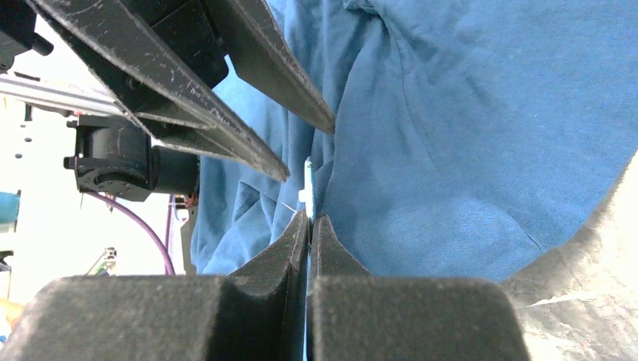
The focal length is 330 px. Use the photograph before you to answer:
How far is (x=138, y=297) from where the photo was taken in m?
0.032

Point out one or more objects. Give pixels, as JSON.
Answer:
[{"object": "brooch", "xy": [306, 180]}]

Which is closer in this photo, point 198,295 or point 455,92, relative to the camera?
point 198,295

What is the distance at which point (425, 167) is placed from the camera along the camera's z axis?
21.5cm

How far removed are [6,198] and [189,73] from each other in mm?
2767

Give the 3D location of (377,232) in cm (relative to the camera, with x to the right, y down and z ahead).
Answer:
(3.8, 3.9, 23.5)

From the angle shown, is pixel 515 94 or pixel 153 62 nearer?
pixel 153 62

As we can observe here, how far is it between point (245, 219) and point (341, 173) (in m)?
0.127

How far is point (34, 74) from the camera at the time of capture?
59.8 cm

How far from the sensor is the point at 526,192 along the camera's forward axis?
0.173 m

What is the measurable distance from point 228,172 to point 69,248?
1.131 m

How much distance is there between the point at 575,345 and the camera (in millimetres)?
154

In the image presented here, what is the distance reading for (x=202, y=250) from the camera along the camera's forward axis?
38.3 centimetres

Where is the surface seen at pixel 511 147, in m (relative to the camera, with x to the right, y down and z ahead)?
(0.103, -0.018, 0.180)

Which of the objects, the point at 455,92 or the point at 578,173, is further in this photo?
the point at 455,92

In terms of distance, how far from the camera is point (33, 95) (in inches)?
23.20

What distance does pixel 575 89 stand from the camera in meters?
0.162

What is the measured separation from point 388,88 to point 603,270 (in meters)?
0.163
